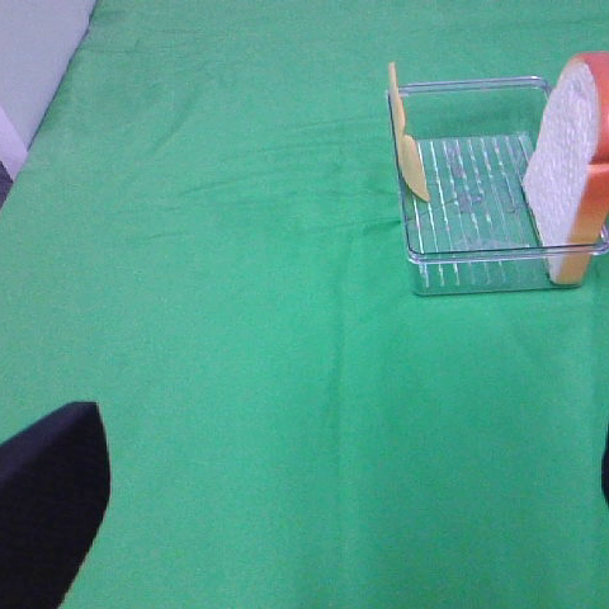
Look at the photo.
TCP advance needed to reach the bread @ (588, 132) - 27 centimeters.
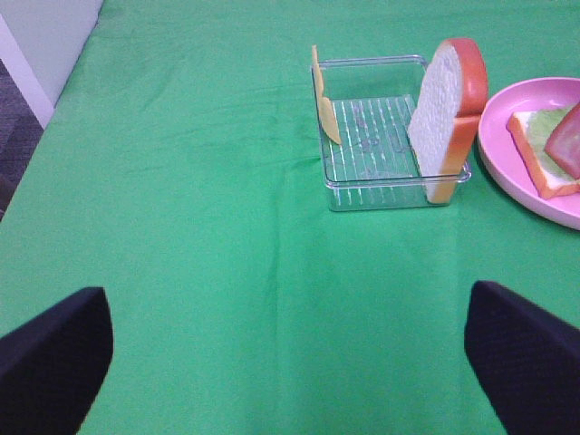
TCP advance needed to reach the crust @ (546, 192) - 30 centimeters.
